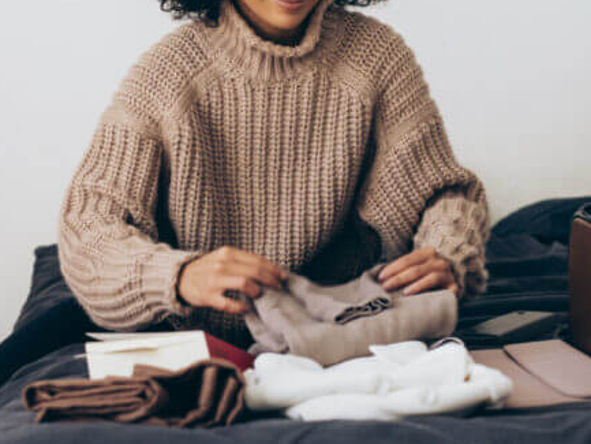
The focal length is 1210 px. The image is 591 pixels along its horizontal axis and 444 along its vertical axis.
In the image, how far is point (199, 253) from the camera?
1.41m

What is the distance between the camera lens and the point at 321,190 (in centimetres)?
158

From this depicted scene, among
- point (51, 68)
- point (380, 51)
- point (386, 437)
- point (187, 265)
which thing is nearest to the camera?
point (386, 437)

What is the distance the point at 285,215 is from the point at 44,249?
2.33 feet

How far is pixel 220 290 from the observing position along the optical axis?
1349 millimetres

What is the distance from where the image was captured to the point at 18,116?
229cm

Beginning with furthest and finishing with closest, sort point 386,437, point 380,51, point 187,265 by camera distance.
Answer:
point 380,51, point 187,265, point 386,437

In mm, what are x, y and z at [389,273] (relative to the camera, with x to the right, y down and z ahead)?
(110, 60, 1438)

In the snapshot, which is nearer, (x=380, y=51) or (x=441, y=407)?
(x=441, y=407)

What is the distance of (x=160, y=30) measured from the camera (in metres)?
2.31

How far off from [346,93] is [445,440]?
0.63m

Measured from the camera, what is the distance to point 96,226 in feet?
4.80

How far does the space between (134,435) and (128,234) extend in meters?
0.44

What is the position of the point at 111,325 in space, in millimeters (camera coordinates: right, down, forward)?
(-222, 124, 1456)

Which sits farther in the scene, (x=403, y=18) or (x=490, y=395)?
(x=403, y=18)

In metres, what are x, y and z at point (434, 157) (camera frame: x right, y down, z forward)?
(0.19, -0.09, 1.65)

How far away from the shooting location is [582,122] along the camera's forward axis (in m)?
2.49

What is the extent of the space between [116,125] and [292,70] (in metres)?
0.24

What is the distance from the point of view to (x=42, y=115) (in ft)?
7.55

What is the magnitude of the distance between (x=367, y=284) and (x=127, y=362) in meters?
0.32

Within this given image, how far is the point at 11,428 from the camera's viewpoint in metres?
1.12

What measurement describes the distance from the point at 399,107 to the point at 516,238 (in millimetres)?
617

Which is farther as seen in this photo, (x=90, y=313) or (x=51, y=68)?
(x=51, y=68)
